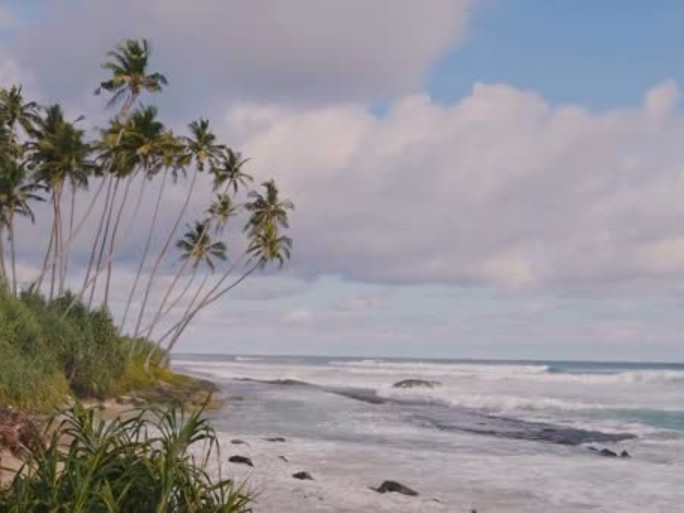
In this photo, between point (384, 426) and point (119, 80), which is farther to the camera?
point (119, 80)

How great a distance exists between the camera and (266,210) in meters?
53.0

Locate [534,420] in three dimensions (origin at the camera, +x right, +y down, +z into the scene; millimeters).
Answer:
(8299, 7083, 37276)

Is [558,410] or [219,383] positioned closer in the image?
[558,410]

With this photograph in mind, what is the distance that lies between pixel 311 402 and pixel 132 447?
3604 centimetres

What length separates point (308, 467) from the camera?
19407 mm

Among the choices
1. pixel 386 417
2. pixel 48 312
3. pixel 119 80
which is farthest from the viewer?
pixel 119 80

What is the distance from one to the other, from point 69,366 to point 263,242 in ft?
77.1

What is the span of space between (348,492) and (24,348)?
13.5 metres

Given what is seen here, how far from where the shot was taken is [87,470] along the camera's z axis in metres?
6.99

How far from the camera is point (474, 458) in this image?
2304 centimetres

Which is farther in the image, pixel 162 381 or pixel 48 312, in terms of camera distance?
pixel 162 381

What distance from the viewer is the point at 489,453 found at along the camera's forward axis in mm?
24284

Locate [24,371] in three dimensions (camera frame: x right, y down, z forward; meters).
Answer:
(-8.37, 3.03, 22.22)

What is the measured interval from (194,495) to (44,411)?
15925 mm

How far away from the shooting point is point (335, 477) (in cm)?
1806

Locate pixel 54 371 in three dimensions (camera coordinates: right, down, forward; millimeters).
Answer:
(-8715, 3483, 25595)

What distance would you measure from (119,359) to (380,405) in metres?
14.8

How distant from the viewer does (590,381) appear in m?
70.3

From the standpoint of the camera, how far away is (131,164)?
4360cm

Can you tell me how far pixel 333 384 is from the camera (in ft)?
216

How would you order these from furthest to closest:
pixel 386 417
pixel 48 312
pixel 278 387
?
pixel 278 387
pixel 386 417
pixel 48 312

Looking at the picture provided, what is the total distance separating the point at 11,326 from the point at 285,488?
11613mm
